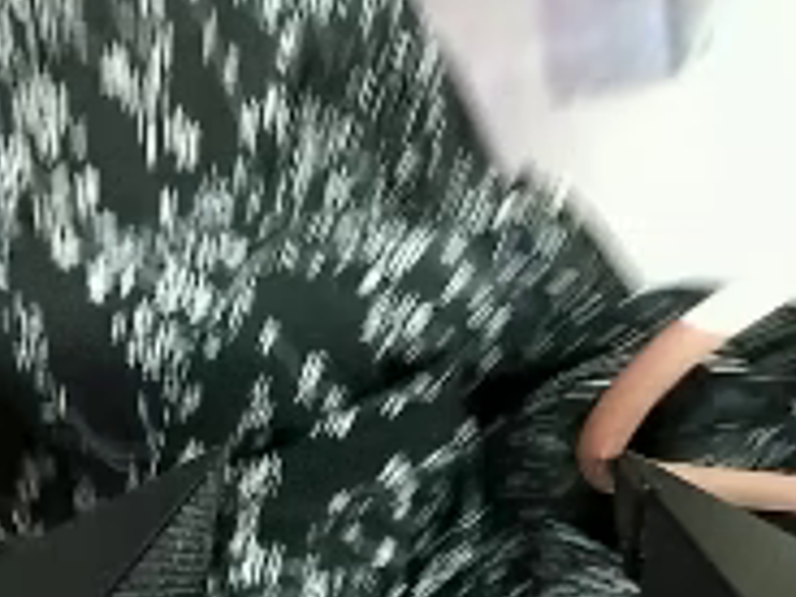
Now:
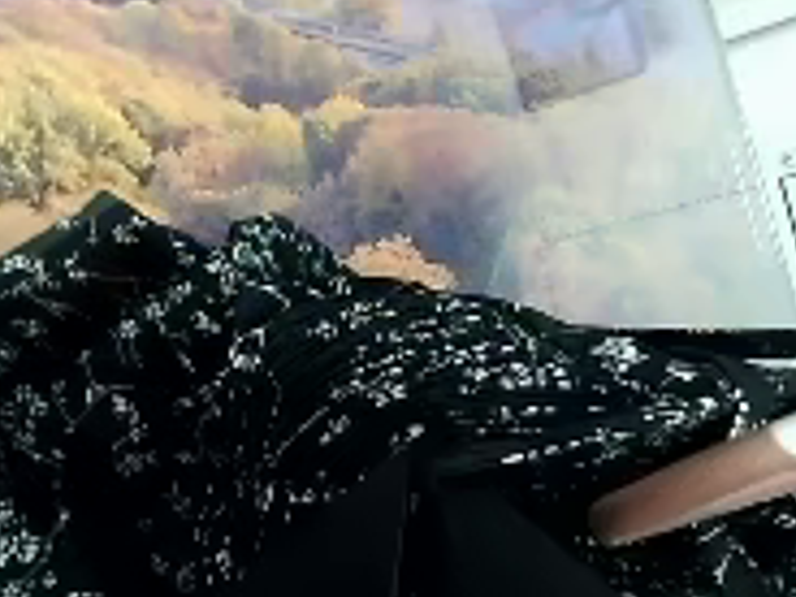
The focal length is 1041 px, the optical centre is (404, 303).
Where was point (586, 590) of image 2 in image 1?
on the gripper
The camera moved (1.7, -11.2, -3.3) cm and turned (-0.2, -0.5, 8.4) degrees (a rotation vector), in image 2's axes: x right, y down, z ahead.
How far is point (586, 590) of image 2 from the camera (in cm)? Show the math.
Same point in image 1: it moves with the camera, so can't triangulate
Estimated depth: about 11.9 cm
